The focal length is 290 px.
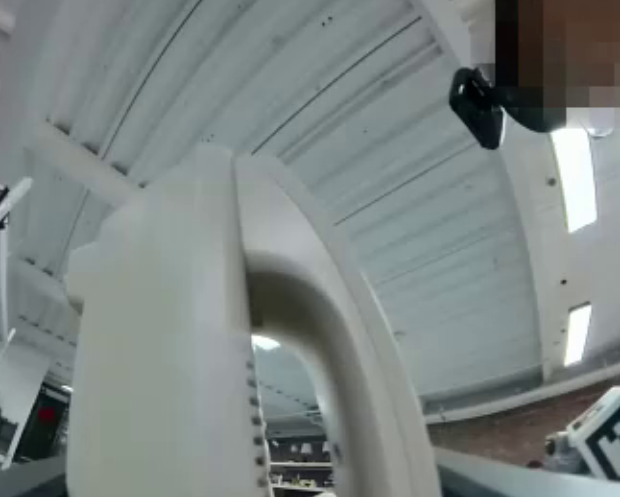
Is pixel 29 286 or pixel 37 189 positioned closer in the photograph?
pixel 37 189

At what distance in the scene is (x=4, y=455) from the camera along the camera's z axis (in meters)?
2.42

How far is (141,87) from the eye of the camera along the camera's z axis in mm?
1428

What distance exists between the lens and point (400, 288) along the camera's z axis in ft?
8.34

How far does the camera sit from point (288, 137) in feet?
5.51

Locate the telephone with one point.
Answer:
(214, 444)

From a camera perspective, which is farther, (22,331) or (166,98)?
(22,331)

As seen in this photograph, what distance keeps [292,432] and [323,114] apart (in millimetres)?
5532

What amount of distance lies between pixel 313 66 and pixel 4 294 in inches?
79.85

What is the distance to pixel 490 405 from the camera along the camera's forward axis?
3.52 metres

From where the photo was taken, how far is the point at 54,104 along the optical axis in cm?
139.4

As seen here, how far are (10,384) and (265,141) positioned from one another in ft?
20.22

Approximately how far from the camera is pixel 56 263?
8.008 feet

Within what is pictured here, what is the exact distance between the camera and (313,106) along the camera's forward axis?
1.56 m

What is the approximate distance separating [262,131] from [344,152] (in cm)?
49.1

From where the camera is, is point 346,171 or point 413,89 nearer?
point 413,89

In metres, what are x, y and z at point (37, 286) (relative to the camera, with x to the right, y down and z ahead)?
(-3.069, 0.305, 2.403)

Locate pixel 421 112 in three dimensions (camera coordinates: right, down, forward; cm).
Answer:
(61.4, -75.0, 155.6)
